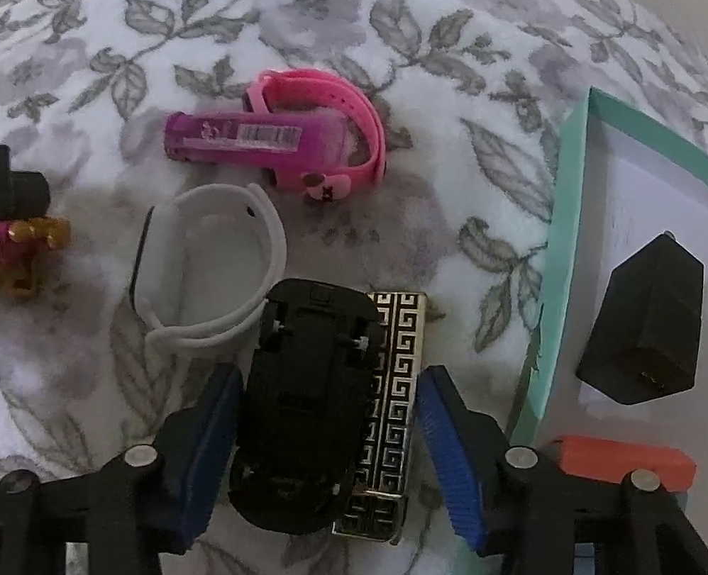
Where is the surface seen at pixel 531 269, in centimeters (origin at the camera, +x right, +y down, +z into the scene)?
(7.1, -0.6, 16.4)

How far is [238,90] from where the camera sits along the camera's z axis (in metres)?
0.179

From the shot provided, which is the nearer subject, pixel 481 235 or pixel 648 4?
pixel 481 235

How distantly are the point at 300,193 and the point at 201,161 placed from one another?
45 mm

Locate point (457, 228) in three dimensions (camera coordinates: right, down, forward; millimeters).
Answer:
(41, -23, 166)

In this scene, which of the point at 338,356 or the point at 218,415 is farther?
the point at 338,356

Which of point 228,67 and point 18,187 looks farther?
point 228,67

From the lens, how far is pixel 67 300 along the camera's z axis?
0.469ft

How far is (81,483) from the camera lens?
0.068 meters

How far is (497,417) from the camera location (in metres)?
0.145

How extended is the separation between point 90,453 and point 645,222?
253mm

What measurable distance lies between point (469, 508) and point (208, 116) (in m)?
0.154

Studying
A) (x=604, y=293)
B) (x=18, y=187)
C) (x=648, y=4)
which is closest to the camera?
(x=18, y=187)

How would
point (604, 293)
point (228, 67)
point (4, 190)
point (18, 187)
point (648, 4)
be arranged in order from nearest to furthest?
point (4, 190)
point (18, 187)
point (604, 293)
point (228, 67)
point (648, 4)

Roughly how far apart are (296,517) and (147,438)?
0.061 metres

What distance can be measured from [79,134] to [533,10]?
0.272 metres

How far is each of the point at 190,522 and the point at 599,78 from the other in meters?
0.270

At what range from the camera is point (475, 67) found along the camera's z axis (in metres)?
0.196

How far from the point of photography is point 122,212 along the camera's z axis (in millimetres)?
156

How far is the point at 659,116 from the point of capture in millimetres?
203

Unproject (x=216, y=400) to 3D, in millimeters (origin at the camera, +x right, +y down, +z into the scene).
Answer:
(-32, 27, 98)

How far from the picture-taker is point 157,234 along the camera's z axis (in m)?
0.133

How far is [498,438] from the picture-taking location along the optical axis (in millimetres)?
87
